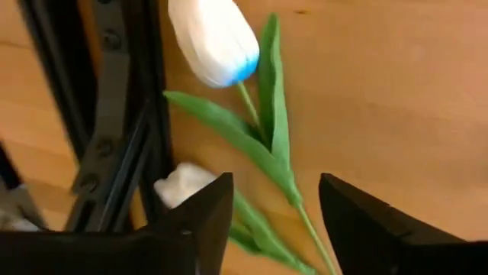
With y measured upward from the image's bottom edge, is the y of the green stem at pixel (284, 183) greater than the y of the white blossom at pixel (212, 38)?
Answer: no
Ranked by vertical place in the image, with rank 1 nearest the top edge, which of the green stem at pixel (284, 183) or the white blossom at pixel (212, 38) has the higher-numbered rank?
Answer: the green stem
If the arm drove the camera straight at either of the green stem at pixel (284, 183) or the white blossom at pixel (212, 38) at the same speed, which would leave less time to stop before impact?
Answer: the white blossom
